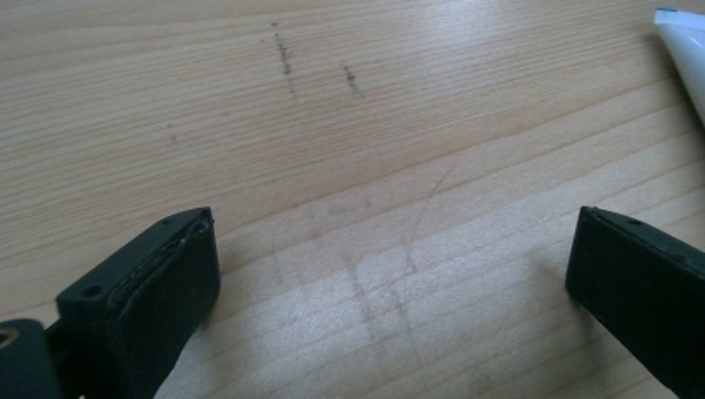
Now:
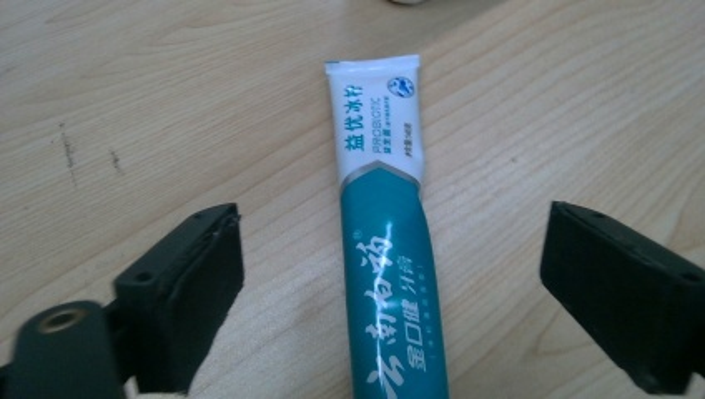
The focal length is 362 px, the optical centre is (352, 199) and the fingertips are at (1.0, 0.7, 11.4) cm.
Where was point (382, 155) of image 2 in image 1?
out of view
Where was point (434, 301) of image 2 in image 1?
out of view
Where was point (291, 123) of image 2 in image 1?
[599, 79]
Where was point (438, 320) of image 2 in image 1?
out of view
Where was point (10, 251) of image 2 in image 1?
[203, 166]
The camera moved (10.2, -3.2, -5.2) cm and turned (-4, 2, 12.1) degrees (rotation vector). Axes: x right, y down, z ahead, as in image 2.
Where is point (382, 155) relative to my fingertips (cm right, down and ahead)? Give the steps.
Match in image 1: out of view, so can't triangulate
Depth by eye ≈ 15.0 cm
Right of the camera = (x - centre x) × depth / focal length = (382 - 352) × 15.0 / 362 = 1.2 cm
Down from the camera = (y - centre y) × depth / focal length = (155 - 199) × 15.0 / 362 = -1.8 cm
Offset = (right, down, depth) - fingertips = (1.2, -1.8, 15.0) - (1.0, 0.7, 11.4) = (0.2, -2.5, 3.6) cm
Between the fingers? no
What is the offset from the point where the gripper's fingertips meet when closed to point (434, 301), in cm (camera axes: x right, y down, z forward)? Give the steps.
Match in image 1: out of view, so can't triangulate
Depth by eye ≈ 12.6 cm
Right of the camera = (x - centre x) × depth / focal length = (434 - 352) × 12.6 / 362 = 2.9 cm
Down from the camera = (y - centre y) × depth / focal length = (301 - 199) × 12.6 / 362 = 3.6 cm
Offset = (right, down, depth) - fingertips = (2.9, 3.6, 12.6) - (1.0, 0.7, 11.4) = (1.9, 2.9, 1.2) cm
Between the fingers? no
